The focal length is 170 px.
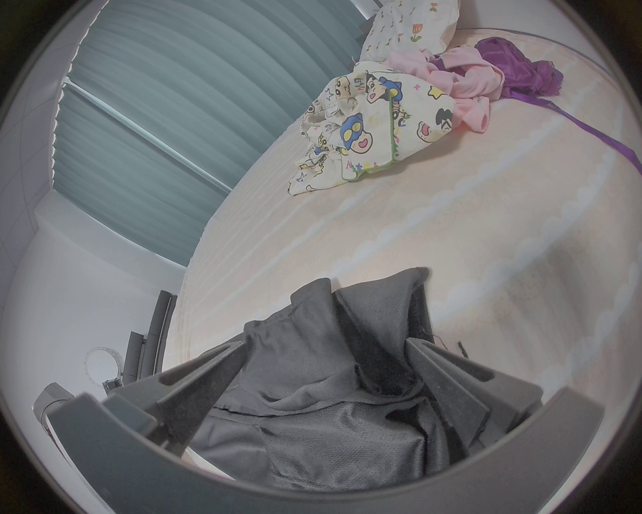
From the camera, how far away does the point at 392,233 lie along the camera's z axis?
153 millimetres

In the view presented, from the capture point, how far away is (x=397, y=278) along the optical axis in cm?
11.7

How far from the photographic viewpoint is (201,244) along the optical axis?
1.048 meters

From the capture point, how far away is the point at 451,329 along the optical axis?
92 millimetres

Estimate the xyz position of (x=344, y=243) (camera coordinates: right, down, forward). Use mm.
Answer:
(26, -16, 188)

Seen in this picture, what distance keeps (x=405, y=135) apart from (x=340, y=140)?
101mm

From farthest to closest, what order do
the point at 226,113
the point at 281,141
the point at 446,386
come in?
1. the point at 226,113
2. the point at 281,141
3. the point at 446,386

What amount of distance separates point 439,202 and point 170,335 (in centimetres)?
116.2

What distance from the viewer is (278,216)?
0.336 metres

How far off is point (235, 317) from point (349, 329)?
0.790 feet

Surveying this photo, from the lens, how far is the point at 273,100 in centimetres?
98.3

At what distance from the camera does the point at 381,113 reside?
14.1cm

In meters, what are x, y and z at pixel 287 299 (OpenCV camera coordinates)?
(-0.042, 0.052, 0.210)

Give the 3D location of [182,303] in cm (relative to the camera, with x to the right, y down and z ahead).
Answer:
(-72.7, 24.0, 74.4)

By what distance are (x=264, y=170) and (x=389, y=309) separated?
2.478ft

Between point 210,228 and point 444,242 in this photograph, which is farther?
point 210,228

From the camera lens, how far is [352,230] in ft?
0.617

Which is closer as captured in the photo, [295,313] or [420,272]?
[420,272]

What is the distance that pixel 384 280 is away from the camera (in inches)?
4.84

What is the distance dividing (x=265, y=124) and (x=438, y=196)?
1484 mm

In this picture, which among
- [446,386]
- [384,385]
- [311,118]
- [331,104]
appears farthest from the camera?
[311,118]

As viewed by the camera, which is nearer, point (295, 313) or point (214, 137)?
point (295, 313)

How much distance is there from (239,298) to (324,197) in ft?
0.763
